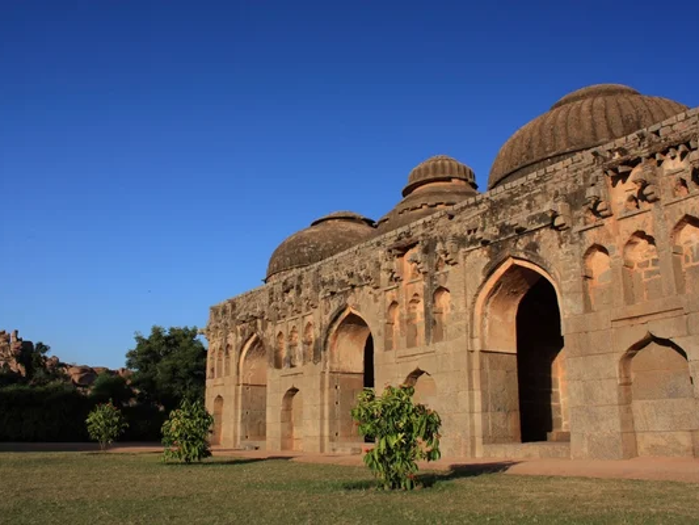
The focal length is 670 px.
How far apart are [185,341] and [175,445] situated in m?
23.4

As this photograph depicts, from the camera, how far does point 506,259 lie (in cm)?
1395

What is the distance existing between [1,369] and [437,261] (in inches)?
1158

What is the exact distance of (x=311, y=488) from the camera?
884 centimetres

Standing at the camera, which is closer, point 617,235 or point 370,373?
point 617,235

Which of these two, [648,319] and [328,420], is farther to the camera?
[328,420]

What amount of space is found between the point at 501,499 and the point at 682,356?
16.9 feet

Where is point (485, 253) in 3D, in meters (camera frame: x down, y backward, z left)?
(-0.18, -14.40, -2.91)

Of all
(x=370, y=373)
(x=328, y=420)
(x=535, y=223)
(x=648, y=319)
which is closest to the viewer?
(x=648, y=319)

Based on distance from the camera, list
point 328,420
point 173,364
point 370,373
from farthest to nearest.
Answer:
point 173,364, point 370,373, point 328,420

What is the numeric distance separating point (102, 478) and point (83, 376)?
1855 inches

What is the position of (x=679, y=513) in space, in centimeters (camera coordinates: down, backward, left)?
(223, -601, -293)

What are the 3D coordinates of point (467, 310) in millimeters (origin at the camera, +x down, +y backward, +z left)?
(1037, -14577, -2553)

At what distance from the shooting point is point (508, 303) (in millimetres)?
14762

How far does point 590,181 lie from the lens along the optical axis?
40.1ft

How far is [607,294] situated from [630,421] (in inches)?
85.4

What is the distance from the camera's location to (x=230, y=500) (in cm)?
771

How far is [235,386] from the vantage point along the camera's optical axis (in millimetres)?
24007

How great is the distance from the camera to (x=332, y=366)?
19306 millimetres

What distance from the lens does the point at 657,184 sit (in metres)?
11.2

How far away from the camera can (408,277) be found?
54.8 feet

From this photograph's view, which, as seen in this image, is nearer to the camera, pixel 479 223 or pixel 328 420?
pixel 479 223

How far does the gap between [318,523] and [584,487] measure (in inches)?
150
